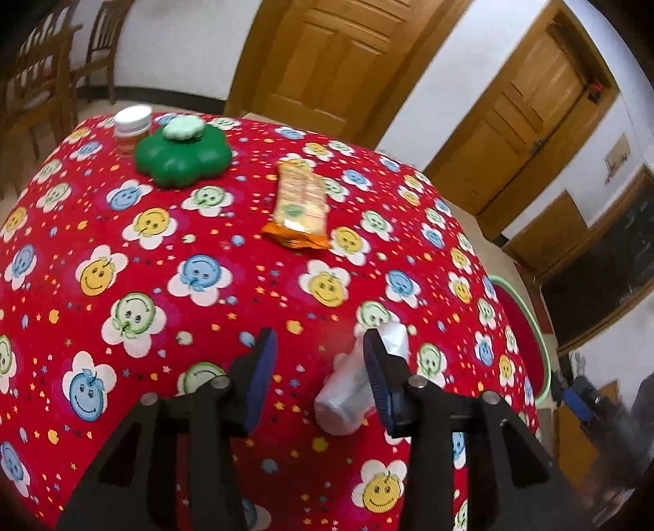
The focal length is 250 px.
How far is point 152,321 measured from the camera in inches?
4.54

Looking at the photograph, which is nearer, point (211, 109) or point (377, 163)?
point (377, 163)

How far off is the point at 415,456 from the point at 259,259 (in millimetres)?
149

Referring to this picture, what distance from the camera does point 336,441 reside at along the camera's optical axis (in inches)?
4.65

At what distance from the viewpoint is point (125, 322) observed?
0.350 feet

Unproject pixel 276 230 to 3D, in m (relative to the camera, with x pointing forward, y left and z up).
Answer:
(0.173, 0.034, 0.028)

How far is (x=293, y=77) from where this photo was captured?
4.100 feet

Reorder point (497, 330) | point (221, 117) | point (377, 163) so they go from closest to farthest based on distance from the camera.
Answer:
point (497, 330)
point (221, 117)
point (377, 163)

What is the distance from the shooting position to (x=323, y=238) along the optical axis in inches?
7.25

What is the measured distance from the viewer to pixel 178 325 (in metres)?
0.122

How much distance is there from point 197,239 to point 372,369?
0.458 feet

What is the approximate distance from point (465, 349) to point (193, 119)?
32.8cm

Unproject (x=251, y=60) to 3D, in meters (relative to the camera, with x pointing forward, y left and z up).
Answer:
(1.040, 0.425, 1.230)

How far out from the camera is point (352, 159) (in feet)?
1.027

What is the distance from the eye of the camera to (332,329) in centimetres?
16.0

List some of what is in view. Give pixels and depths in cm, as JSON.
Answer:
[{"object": "red smiley-flower tablecloth", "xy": [172, 254], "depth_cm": 14.4}, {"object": "green flower-shaped container", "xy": [182, 157], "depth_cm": 16.8}, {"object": "orange snack packet", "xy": [301, 204], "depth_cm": 18.6}, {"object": "crumpled white wrapper", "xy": [351, 393], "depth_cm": 11.1}, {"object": "white-lidded jar", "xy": [132, 130], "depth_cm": 15.2}]

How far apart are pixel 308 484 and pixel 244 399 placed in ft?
0.261

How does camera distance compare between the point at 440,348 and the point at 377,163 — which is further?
the point at 377,163
